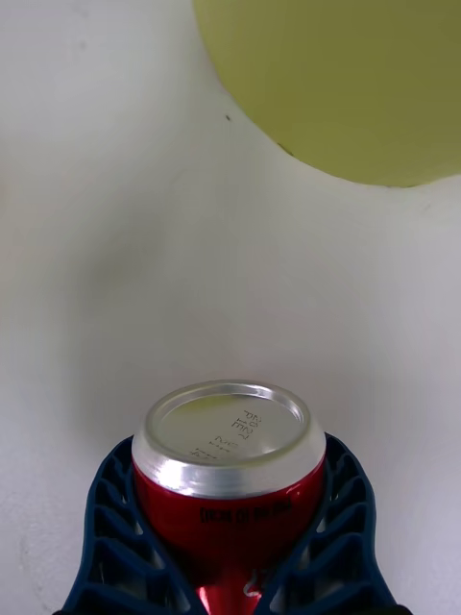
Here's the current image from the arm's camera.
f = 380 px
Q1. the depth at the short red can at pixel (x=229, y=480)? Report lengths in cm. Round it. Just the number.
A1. 9

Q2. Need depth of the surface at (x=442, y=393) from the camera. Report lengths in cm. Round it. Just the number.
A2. 16

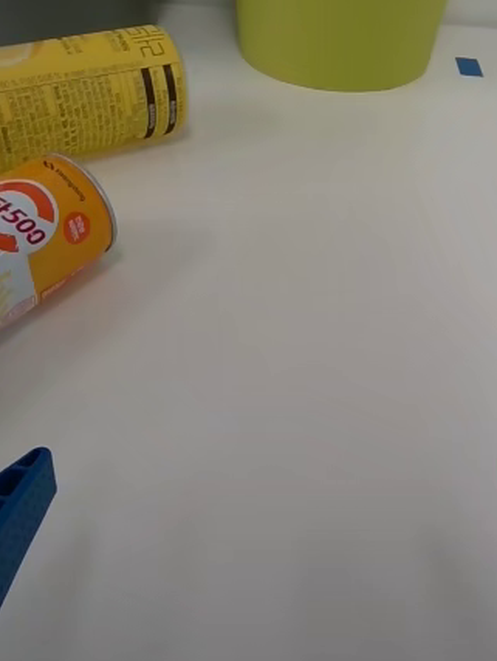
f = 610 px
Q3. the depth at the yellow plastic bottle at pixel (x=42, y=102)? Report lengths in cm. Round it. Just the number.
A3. 31

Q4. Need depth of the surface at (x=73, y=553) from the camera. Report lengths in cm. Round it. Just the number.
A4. 20

